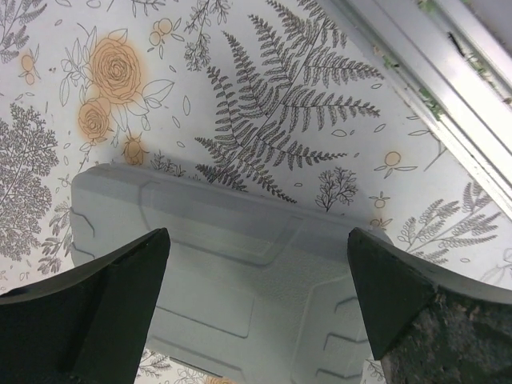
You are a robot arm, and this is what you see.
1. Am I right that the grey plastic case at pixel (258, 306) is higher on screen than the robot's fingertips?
no
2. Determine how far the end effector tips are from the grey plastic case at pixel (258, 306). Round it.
5 cm
